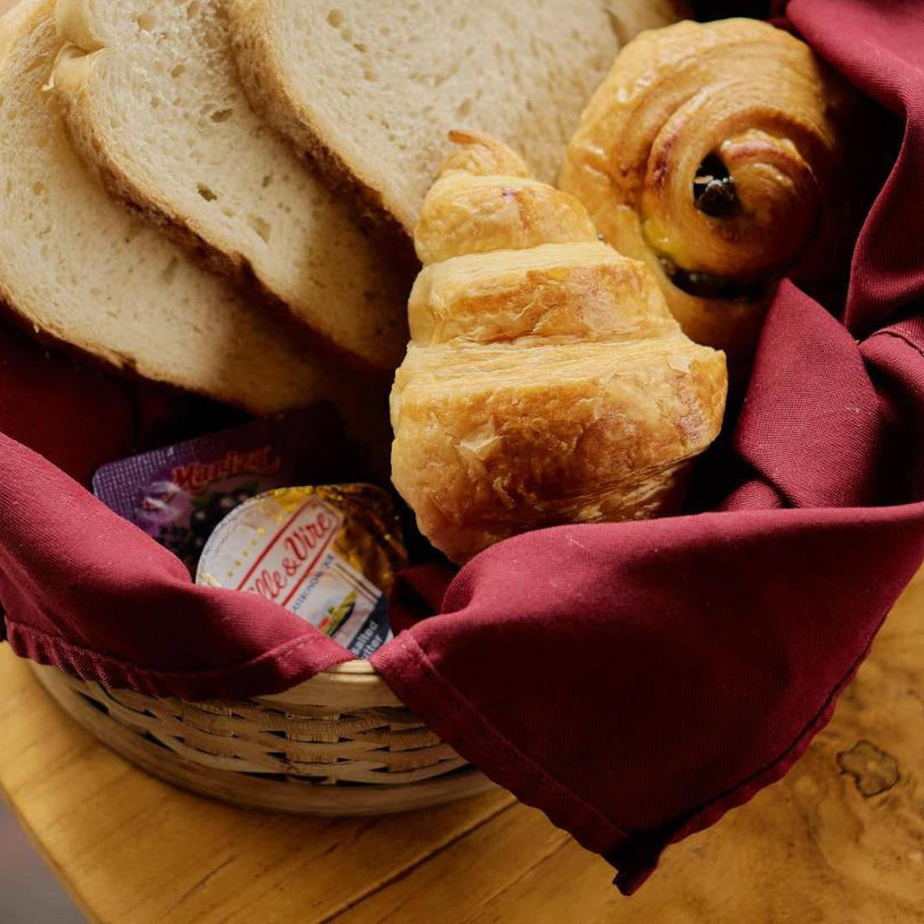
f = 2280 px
**How much is the distance from the slice of white bread at (207, 121) to the croissant at (535, 367)?**
The croissant at (535, 367) lies at a distance from the slice of white bread at (207, 121) of about 4.9 inches.

**From the camera, how far is the purple jam packet at (225, 473)?**
From where the picture was taken, the purple jam packet at (225, 473) is about 21.0 inches away.

**Could you estimate how far the wicker basket at (279, 743) is from the camera?**
From where the picture was taken, the wicker basket at (279, 743) is about 18.1 inches away.

